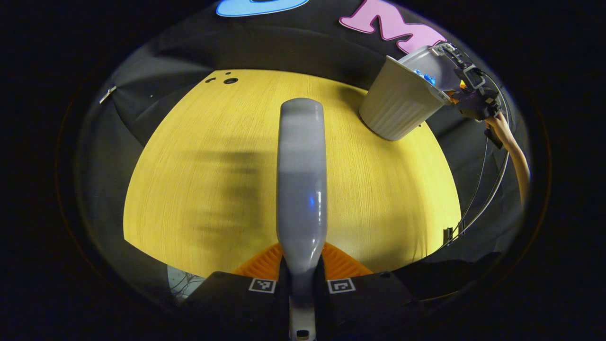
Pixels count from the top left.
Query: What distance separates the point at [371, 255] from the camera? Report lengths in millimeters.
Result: 234 mm
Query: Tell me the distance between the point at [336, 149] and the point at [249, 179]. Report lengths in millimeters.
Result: 202 mm
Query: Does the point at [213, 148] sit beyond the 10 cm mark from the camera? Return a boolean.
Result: true
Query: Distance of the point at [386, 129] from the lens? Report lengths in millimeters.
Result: 356 mm
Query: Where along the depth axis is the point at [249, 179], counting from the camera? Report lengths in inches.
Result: 10.3 in
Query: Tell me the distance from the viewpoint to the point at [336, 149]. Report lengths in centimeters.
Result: 33.5 cm
